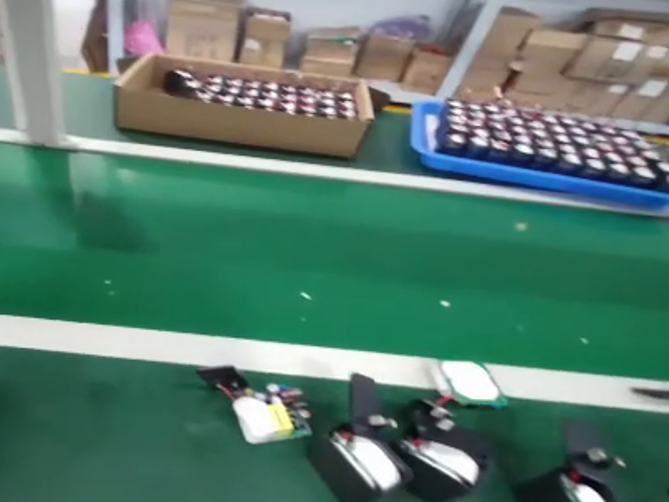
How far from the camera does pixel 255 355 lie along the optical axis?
0.44m

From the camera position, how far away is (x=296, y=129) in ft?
2.66

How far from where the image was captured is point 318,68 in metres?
3.03

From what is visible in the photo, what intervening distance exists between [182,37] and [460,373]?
3.17 meters

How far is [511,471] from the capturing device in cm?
41.5

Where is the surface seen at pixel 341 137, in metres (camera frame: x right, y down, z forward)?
(0.006, -0.234, 0.825)

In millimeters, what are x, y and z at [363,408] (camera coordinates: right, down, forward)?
(17, 137, 352)

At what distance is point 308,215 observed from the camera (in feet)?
2.21

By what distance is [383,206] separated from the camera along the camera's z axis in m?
0.72

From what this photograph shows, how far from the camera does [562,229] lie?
77.6 cm

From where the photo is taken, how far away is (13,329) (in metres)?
0.40

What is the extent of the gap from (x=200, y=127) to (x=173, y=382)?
1.833 feet

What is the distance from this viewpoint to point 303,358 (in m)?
0.45

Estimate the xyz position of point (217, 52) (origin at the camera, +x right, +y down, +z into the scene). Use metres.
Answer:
(-0.699, -1.568, 3.006)

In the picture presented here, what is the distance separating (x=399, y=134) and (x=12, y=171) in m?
0.64

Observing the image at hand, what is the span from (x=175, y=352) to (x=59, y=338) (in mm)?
99
